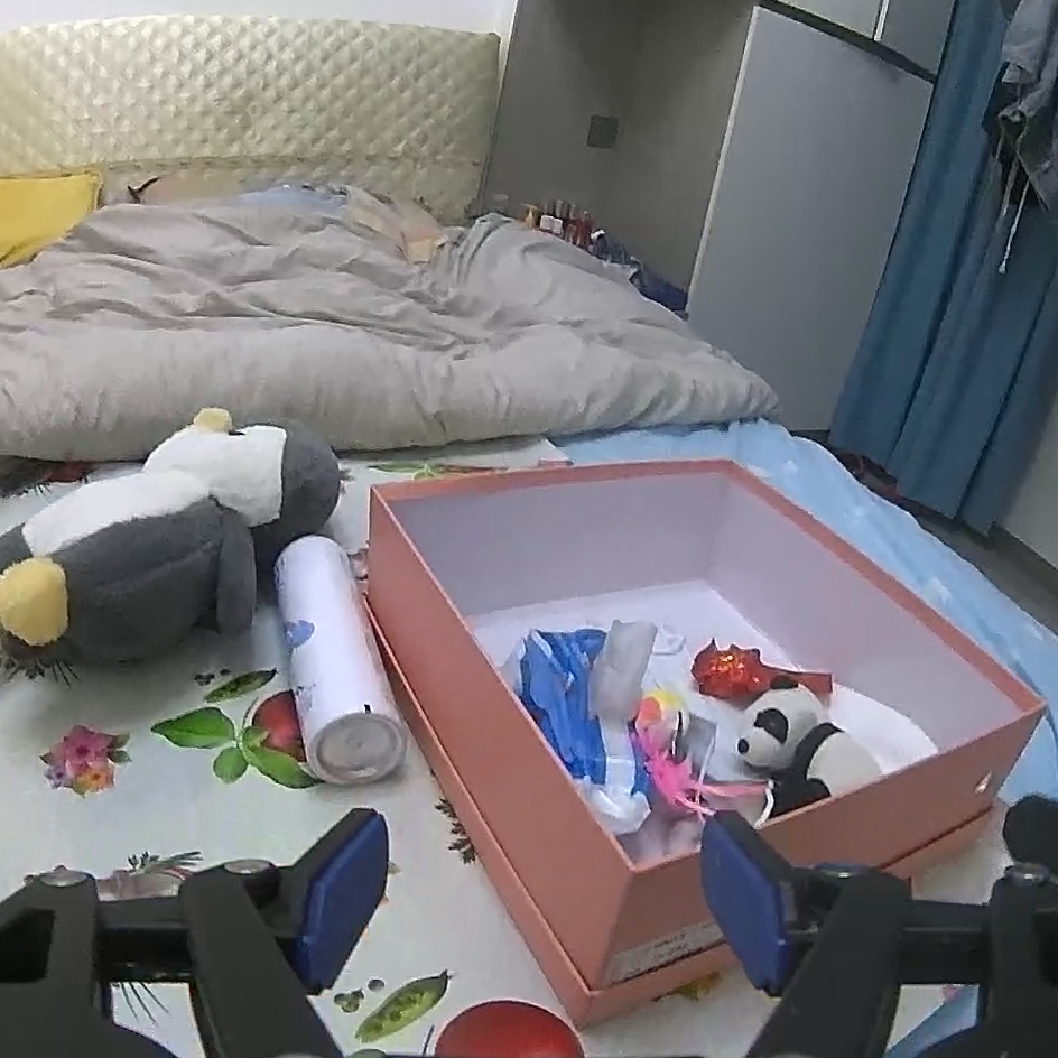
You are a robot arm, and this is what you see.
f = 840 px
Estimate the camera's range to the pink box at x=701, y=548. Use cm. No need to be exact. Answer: 71cm
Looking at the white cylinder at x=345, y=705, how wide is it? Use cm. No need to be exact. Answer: 6cm
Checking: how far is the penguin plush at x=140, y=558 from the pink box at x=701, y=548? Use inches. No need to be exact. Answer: 18in
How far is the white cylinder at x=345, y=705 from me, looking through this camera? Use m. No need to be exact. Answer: 0.46m
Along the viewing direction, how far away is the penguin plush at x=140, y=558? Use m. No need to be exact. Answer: 0.46m
